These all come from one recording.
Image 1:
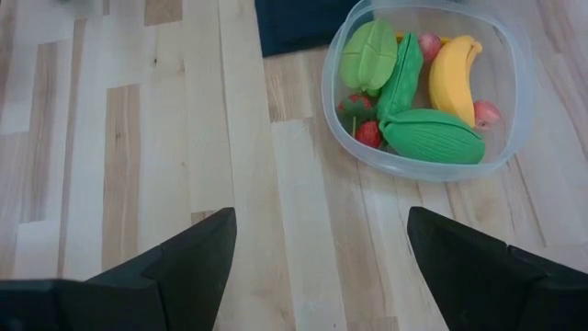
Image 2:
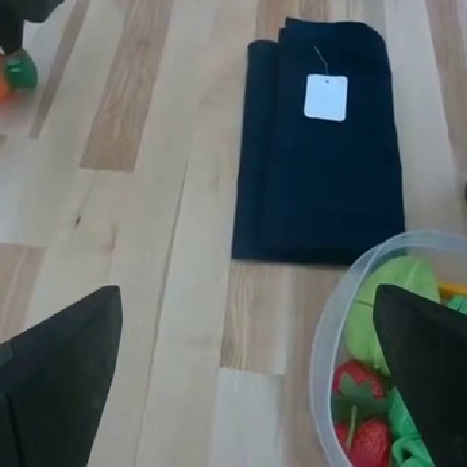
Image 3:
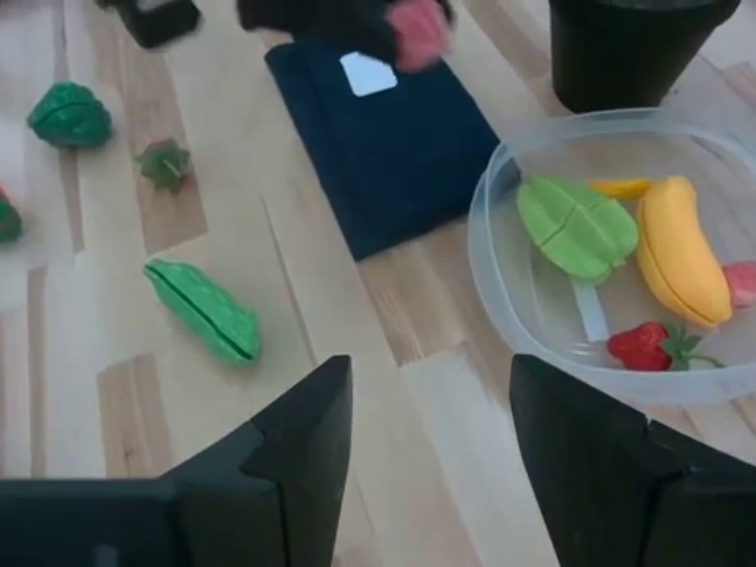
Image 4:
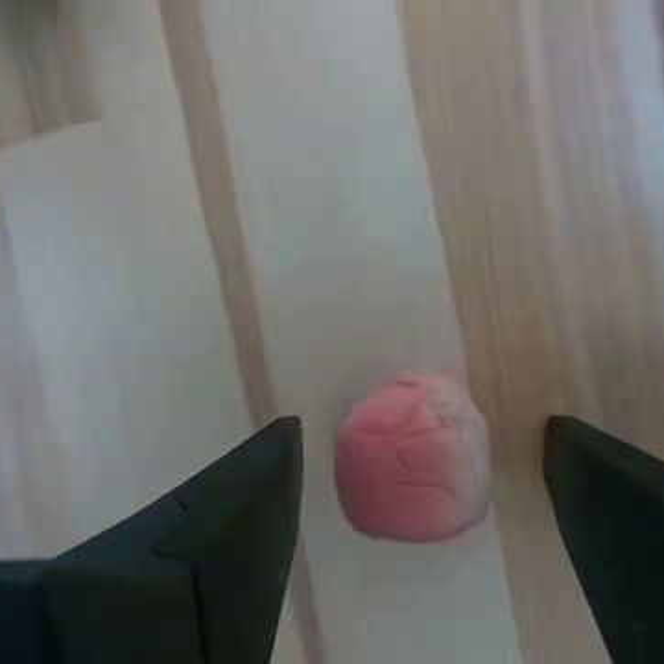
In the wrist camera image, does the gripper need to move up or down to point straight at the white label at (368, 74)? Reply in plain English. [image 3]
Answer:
Up in the wrist-cam view.
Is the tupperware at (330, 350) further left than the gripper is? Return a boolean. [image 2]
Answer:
False
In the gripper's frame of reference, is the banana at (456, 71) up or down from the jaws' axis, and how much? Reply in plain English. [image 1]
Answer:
Moving 43 millimetres up aligns it.
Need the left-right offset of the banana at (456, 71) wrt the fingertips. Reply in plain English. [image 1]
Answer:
About 136 millimetres to the right.
